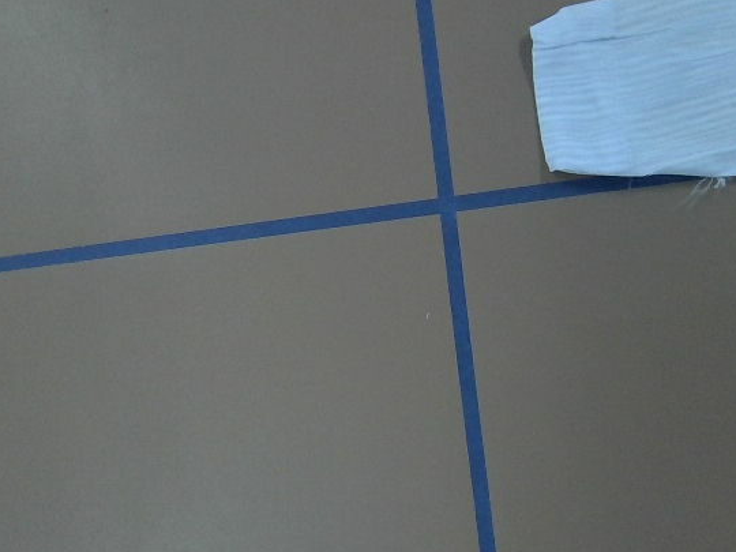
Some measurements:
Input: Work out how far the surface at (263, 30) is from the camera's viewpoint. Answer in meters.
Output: The camera sees the surface at (263, 30) at a depth of 0.408 m.
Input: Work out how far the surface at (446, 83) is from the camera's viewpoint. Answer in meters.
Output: The camera sees the surface at (446, 83) at a depth of 0.396 m.
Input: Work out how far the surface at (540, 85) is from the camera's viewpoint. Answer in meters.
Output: The camera sees the surface at (540, 85) at a depth of 0.388 m.
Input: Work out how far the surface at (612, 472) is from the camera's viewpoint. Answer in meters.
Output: The camera sees the surface at (612, 472) at a depth of 0.383 m.
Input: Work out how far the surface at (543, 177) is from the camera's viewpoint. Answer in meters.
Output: The camera sees the surface at (543, 177) at a depth of 0.389 m.
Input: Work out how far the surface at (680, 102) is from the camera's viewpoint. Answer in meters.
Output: The camera sees the surface at (680, 102) at a depth of 0.378 m.
